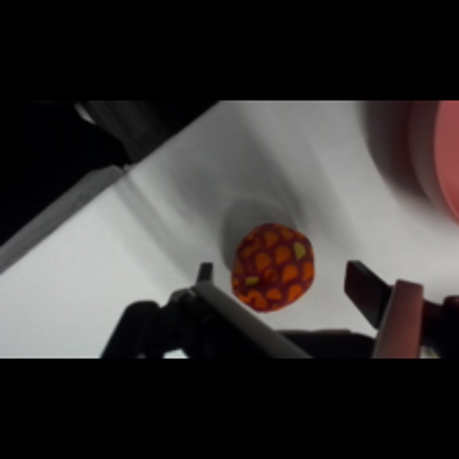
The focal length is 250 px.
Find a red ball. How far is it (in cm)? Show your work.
Position in the image: (273, 267)
Edge pixels: (273, 224), (273, 310)
Size in pixels = 310 − 224 = 86 px
Real size ≈ 6.3 cm
Depth = focal length × real size / size in pixels = 250 × 6.3 / 86 = 18.3 cm
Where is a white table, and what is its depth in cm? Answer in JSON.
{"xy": [154, 236], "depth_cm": 22.3}
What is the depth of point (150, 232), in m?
0.222
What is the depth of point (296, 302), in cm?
23.6
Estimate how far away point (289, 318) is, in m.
0.241
